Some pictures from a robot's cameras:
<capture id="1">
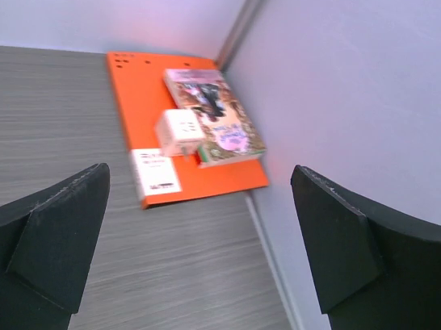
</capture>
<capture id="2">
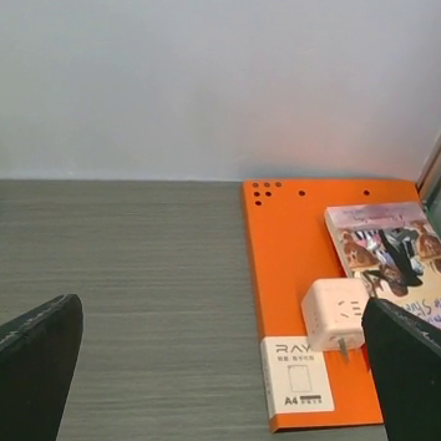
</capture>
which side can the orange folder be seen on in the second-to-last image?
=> Left.
